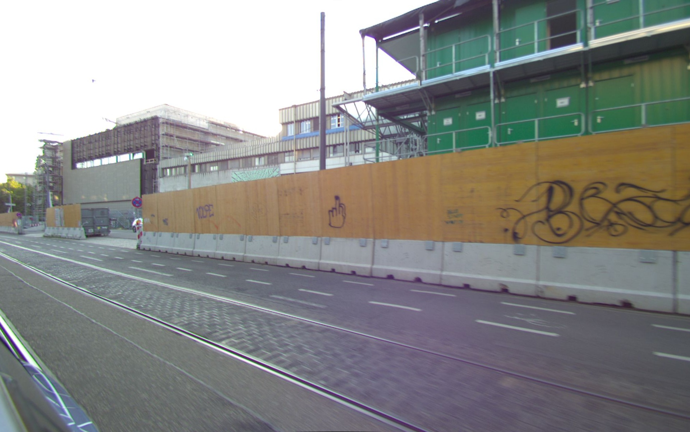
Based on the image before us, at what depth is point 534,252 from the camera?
7.15 meters

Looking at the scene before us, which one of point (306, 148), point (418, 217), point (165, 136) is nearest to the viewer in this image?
point (418, 217)

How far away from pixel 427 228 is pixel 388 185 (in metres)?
1.52

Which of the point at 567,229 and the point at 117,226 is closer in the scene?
the point at 567,229

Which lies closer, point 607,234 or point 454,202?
point 607,234

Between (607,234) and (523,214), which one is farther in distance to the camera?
(523,214)

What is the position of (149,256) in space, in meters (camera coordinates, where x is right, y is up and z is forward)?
(-9.14, -1.94, 17.20)

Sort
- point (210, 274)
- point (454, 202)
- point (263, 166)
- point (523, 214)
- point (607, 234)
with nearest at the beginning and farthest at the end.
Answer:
1. point (607, 234)
2. point (523, 214)
3. point (454, 202)
4. point (210, 274)
5. point (263, 166)

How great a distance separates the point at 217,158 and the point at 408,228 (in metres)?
51.0

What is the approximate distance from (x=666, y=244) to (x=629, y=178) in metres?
1.18

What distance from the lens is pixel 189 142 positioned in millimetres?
67666

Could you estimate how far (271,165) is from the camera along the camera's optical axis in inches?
1955

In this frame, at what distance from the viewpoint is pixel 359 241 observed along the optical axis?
10.0 metres

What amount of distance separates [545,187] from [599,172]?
34.9 inches

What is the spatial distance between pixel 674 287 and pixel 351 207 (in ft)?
22.4

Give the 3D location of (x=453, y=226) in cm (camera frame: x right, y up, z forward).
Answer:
(262, -26, 824)

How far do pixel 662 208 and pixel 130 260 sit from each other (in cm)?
1665

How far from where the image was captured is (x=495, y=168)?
24.9ft

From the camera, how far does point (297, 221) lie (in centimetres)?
1176

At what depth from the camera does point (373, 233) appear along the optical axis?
383 inches

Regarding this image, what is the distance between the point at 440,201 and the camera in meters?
8.44

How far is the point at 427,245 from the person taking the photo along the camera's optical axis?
869cm

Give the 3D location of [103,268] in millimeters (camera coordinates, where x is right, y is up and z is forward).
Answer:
(-8057, -1760, 12222)
